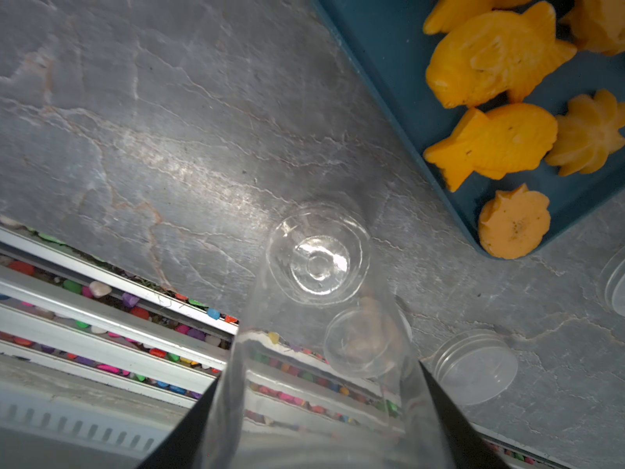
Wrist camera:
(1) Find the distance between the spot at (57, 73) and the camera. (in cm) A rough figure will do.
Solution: Roughly 12 centimeters.
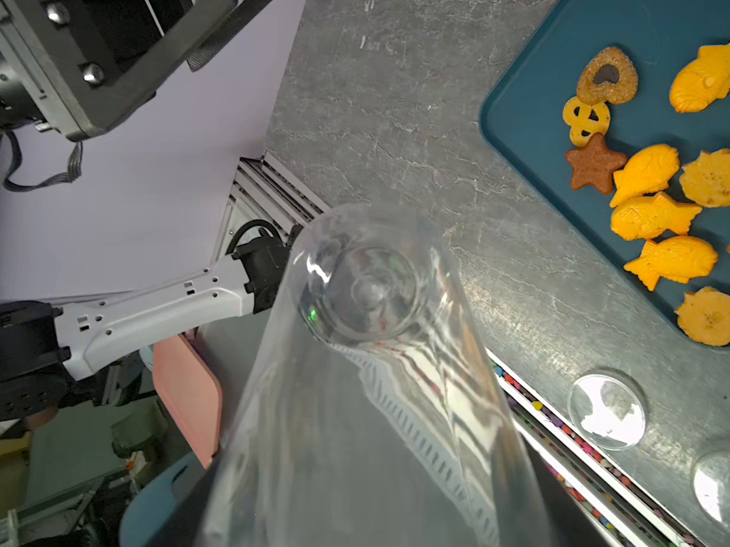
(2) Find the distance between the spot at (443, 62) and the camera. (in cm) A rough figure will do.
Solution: Roughly 47 centimeters.
